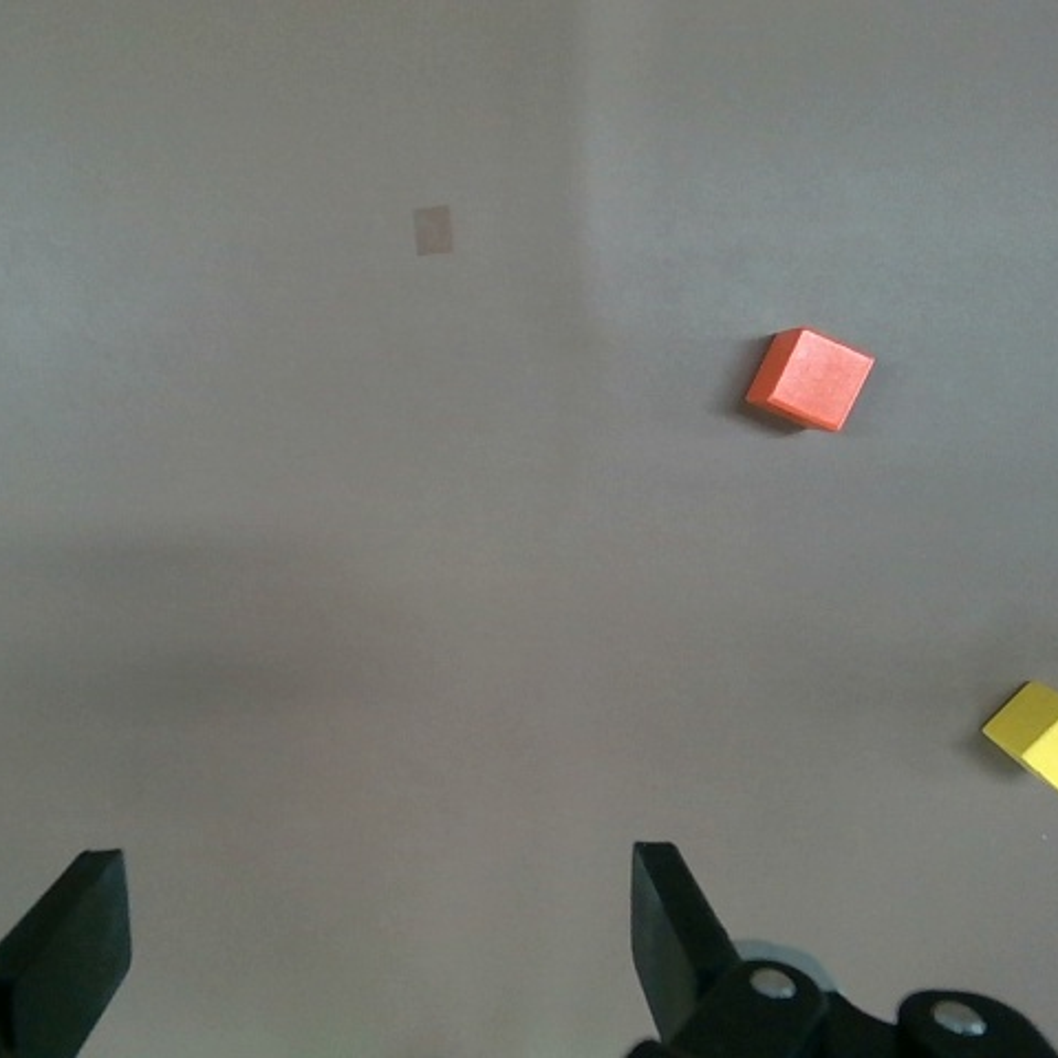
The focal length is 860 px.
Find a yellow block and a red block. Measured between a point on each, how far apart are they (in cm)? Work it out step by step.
Yellow block: pixel (1041, 726), depth: about 56.0 cm
Red block: pixel (812, 375), depth: about 51.8 cm
Gap across the image: about 28.2 cm
Depth gap = 56.0 - 51.8 = 4.2 cm
Straight-line distance = sqrt(gap across the image^2 + depth gap^2) = sqrt(28.2^2 + 4.2^2) = 28.5 cm
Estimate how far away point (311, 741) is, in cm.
62.0
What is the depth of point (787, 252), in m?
0.550
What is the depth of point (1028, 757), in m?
0.557
